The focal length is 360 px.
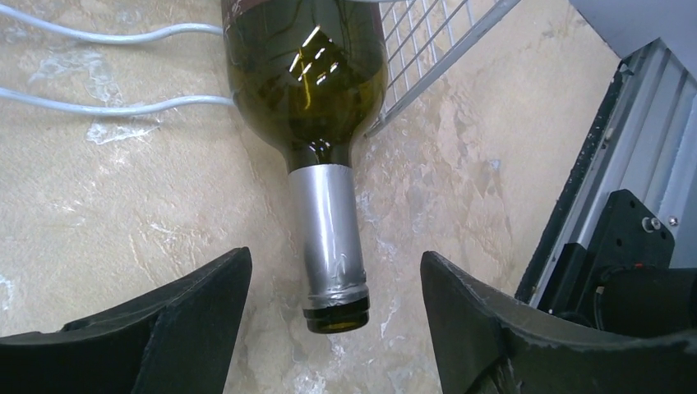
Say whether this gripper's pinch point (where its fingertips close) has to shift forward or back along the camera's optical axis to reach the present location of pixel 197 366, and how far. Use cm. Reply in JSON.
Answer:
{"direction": "back", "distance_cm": 5.1}

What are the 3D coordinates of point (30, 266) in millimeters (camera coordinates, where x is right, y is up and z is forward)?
(-139, -29, 151)

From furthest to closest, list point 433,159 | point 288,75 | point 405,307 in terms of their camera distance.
point 433,159
point 405,307
point 288,75

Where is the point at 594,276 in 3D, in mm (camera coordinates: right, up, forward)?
(175, -56, 254)

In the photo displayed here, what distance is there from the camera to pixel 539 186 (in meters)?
0.272

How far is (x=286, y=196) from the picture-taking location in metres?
0.198

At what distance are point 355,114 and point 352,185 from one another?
30mm

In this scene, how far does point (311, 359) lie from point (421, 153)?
143mm

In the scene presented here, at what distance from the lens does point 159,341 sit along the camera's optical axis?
7.8 centimetres

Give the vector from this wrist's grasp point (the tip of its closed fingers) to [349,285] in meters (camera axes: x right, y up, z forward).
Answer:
(0.006, -0.011, -0.005)

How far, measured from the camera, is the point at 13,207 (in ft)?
0.503

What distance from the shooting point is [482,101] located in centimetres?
26.8

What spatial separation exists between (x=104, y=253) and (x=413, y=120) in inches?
7.54

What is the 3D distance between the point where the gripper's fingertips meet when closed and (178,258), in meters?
0.082

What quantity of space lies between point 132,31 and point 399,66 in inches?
6.19

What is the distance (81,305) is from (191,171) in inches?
3.03

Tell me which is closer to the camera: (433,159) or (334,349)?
(334,349)

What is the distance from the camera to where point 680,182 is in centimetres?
33.0

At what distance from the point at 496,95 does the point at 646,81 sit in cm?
20.2

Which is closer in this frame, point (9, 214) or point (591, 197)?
point (9, 214)

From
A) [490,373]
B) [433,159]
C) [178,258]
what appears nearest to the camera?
[490,373]

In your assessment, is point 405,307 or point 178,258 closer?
point 178,258

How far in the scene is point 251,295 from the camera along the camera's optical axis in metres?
0.181

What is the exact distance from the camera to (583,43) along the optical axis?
0.333 m

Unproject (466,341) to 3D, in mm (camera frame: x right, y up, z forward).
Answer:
(29, -37, 91)

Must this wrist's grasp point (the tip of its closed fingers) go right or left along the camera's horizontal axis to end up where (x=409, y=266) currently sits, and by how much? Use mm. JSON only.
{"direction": "right", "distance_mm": 42}

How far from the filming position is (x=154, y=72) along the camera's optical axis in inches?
7.33
